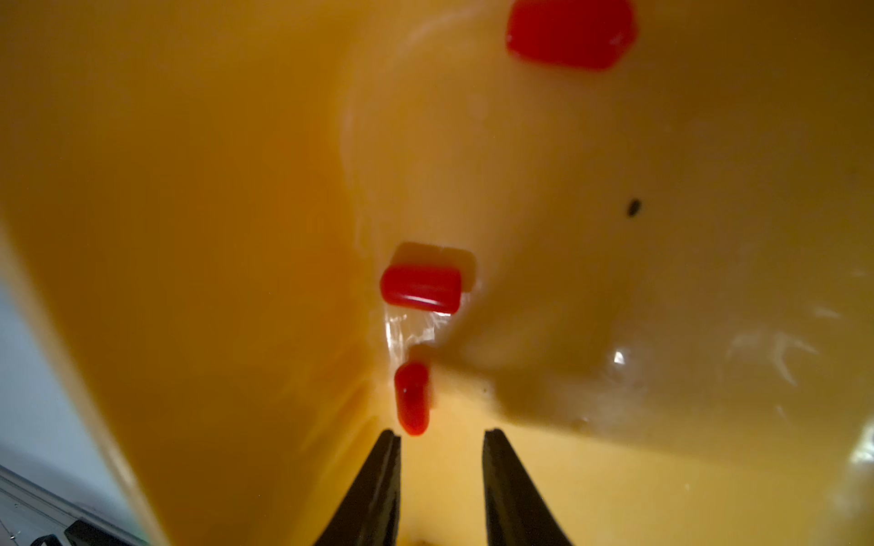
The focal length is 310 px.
Q: Distance of the sleeve from the lens in m? Round it.
A: 0.10 metres.
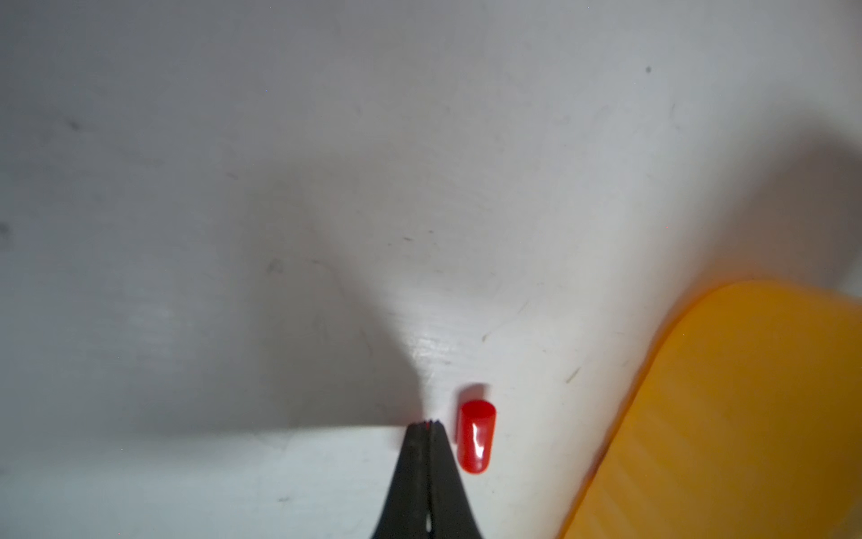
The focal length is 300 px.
Q: Distance of the sleeve from the lens in m? Round it.
A: 0.10 metres.
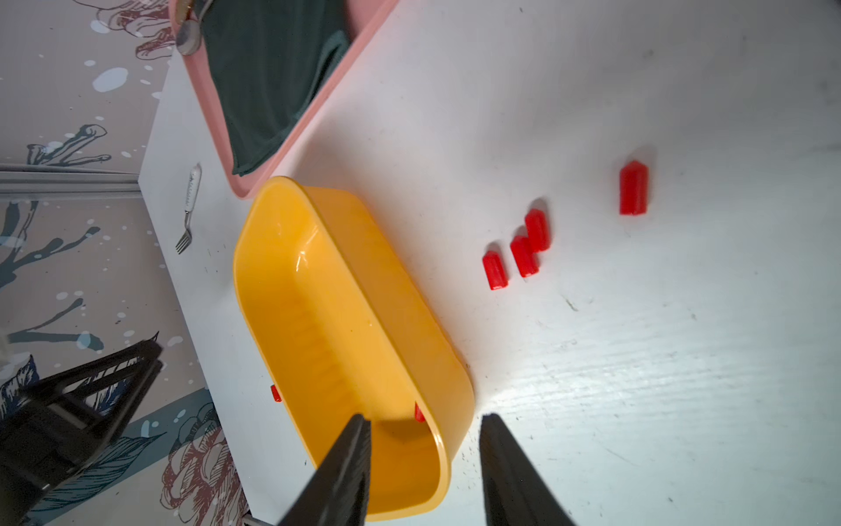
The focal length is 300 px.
Q: Distance of the box from the lens in m? Round it.
A: 0.31 metres.
